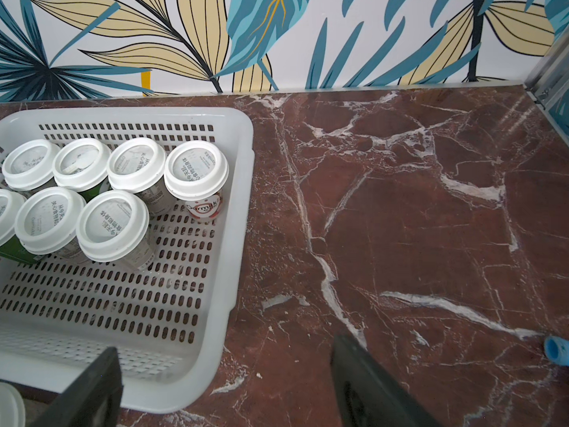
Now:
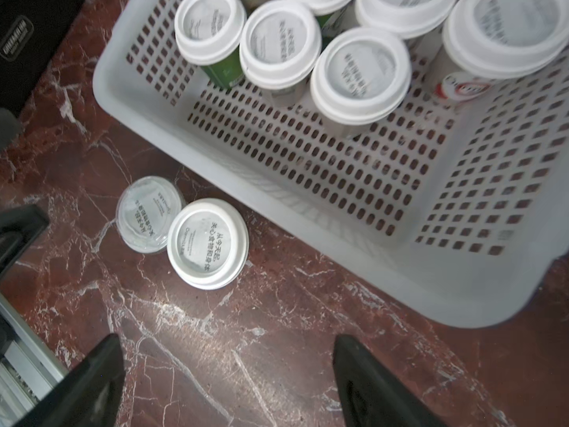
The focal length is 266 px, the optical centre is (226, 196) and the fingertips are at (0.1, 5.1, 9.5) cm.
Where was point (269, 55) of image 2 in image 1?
[44, 228]
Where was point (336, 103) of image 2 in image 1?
[99, 247]
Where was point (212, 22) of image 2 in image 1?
out of view
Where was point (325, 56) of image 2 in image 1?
[80, 217]
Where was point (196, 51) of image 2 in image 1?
out of view
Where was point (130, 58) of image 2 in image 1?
out of view
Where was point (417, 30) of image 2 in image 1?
[144, 185]
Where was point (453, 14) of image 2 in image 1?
[164, 171]
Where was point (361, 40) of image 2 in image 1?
[108, 200]
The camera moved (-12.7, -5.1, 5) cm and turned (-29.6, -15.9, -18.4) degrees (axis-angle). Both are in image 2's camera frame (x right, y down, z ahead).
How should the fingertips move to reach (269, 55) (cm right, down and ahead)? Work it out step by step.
In image 1: (44, 228)
Lens distortion: small
Without the rotation = (44, 228) rotated by (29.6, 15.9, 18.4) degrees = (144, 42)
Parallax in x = 144 − 269 = -125 px
Pixels from centre = 144 − 226 = -82 px
Depth = (focal length × move right − pixels from centre × move ahead) ÷ parallax = (266 × (-12.7) − (-82) × 5) ÷ (-125) = (-3378.2 − (-410)) ÷ (-125) = -2968.2 ÷ (-125) = 23.7 cm
Right of the camera ≈ 3.9 cm
Down from the camera ≈ -11.8 cm
From the fingertips = (right, down, depth) − fingertips = (3.9, -11.8, 23.7) − (0.1, 5.1, 9.5) = (3.8, -16.9, 14.2) cm
Would the fingertips close on that exact spot? no
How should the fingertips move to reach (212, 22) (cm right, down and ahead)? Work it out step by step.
In image 1: out of view, so can't triangulate
Depth ≈ 25.9 cm
Right of the camera ≈ -1.3 cm
Down from the camera ≈ -15.9 cm
From the fingertips = (right, down, depth) − fingertips = (-1.3, -15.9, 25.9) − (0.1, 5.1, 9.5) = (-1.4, -21.0, 16.4) cm
Would the fingertips close on that exact spot? no
